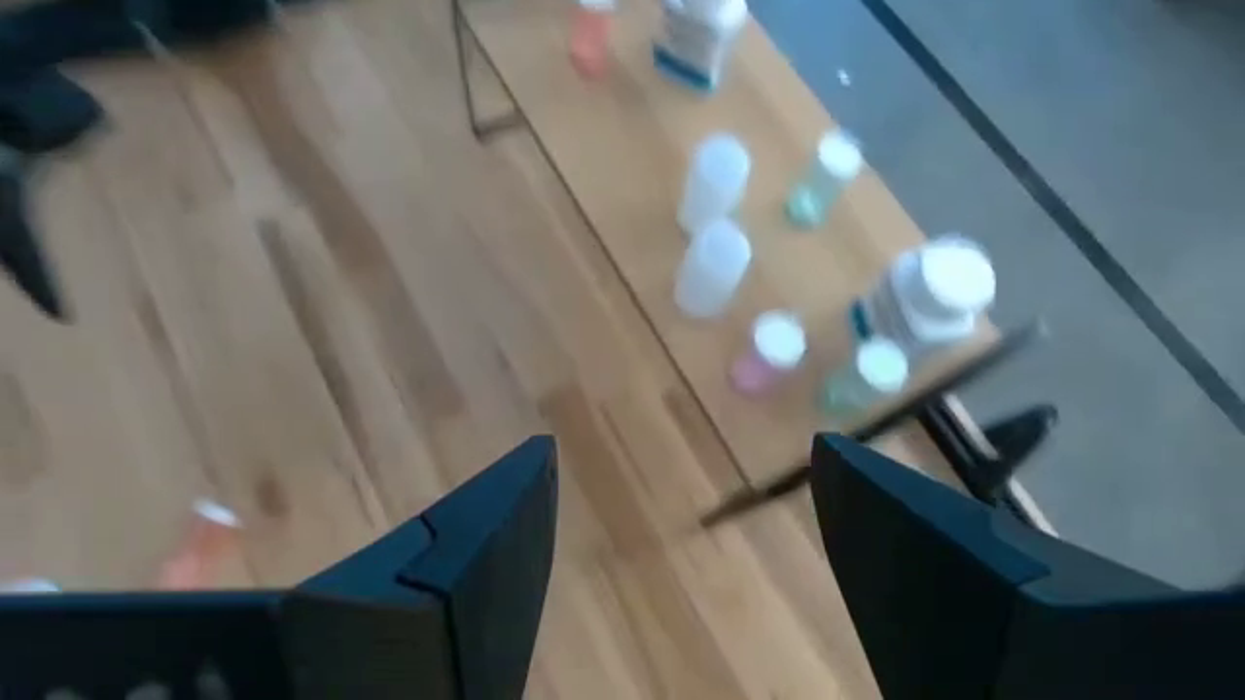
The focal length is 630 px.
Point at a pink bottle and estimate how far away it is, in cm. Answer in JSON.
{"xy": [771, 358], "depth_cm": 30.9}
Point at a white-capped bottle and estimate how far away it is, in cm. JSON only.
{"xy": [714, 261], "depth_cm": 32.5}
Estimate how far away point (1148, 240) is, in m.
1.721
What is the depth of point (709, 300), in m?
0.352
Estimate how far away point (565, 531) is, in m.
0.470
